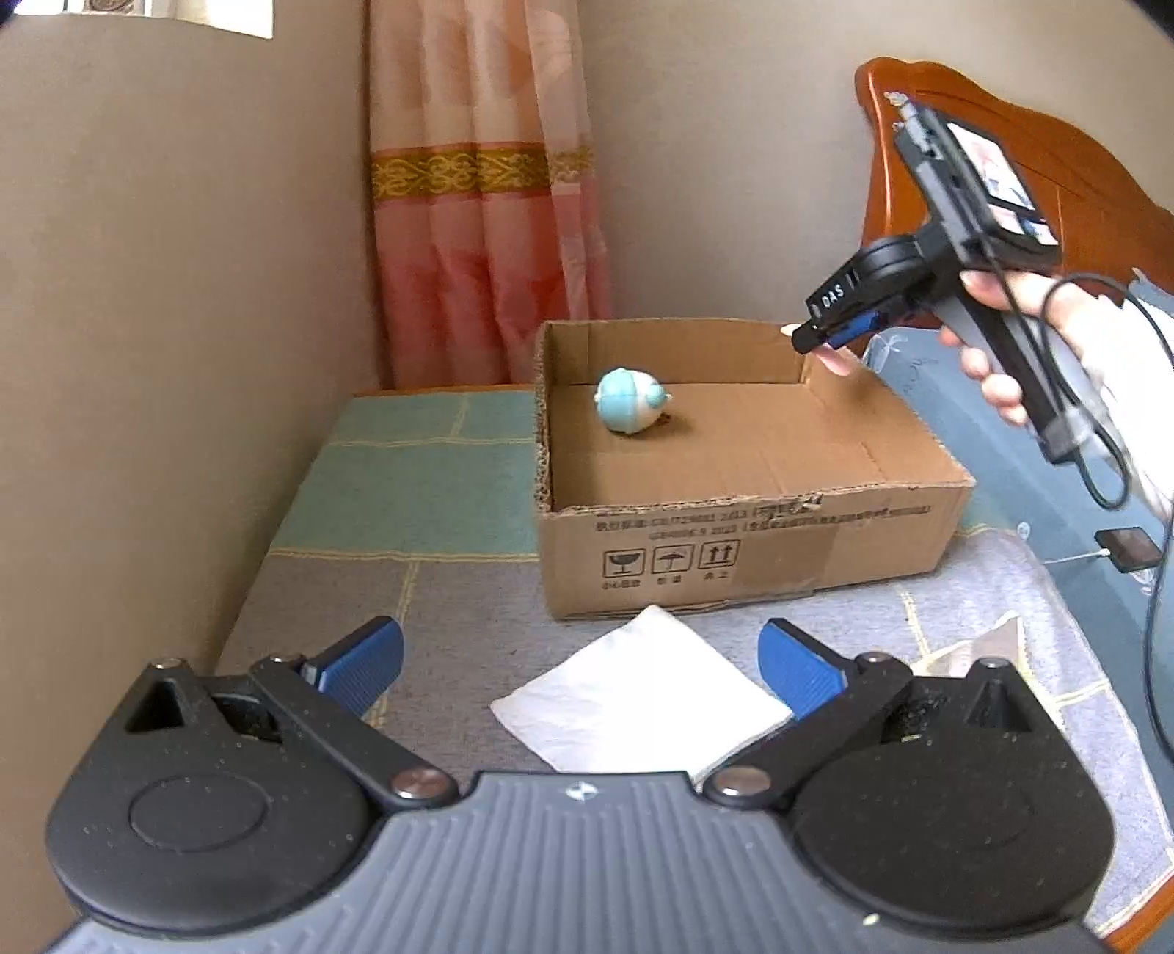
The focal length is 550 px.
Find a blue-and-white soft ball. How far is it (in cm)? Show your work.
Position in the image: (629, 400)
Edge pixels: (595, 393), (664, 411)
Size in pixels = √((664 - 595)² + (411 - 393)²) = 71 px
Real size ≈ 5.1 cm
Distance from the camera = focal length · real size / size in pixels = 550 · 5.1 / 71 = 39.5 cm
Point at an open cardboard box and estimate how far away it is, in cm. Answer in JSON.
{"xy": [748, 542], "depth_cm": 26.3}
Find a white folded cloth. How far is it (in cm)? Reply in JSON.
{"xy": [638, 698], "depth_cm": 23.7}
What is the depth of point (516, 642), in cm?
27.8
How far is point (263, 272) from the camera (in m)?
0.351
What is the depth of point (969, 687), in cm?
7.4
